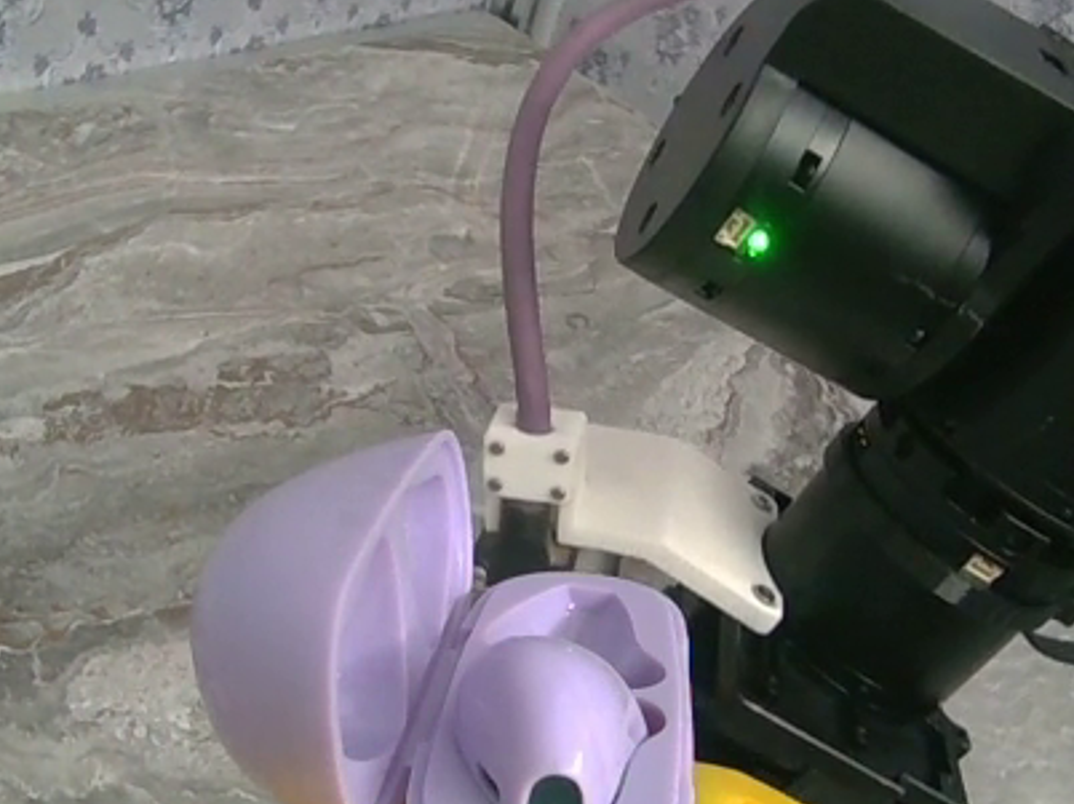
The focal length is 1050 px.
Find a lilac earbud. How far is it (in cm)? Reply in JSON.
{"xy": [551, 727], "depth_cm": 7.0}
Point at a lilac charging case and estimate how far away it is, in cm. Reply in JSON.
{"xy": [343, 629], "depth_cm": 6.9}
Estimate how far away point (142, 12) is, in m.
0.591
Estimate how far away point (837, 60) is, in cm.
17.0
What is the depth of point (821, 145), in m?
0.176
